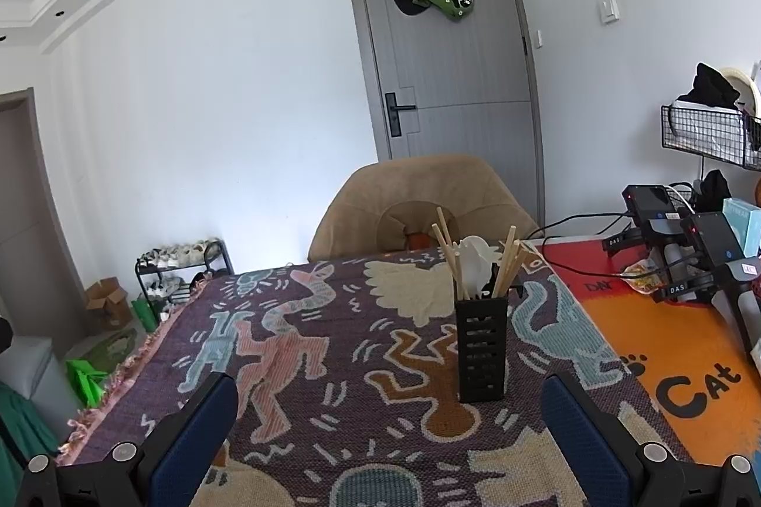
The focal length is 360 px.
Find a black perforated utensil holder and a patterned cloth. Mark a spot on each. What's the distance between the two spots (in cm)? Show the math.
Black perforated utensil holder: at (482, 319), depth ≈ 30.6 cm
Patterned cloth: at (358, 497), depth ≈ 26.3 cm
Offset across the image ≈ 18.4 cm
Depth offset = 30.6 - 26.3 = 4.3 cm
Distance = √(offset across the image² + depth offset²) = √(18.4² + 4.3²) = 18.9 cm
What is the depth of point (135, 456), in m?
0.06
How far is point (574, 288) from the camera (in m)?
0.52
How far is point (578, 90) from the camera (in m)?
1.17
